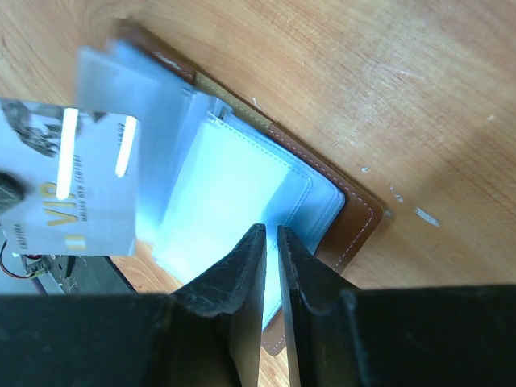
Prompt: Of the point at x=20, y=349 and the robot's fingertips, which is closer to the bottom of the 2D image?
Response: the point at x=20, y=349

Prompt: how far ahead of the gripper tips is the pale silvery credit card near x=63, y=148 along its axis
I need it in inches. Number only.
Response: 0.4

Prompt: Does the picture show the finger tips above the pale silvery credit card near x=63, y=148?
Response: no

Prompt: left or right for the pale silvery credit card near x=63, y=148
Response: left

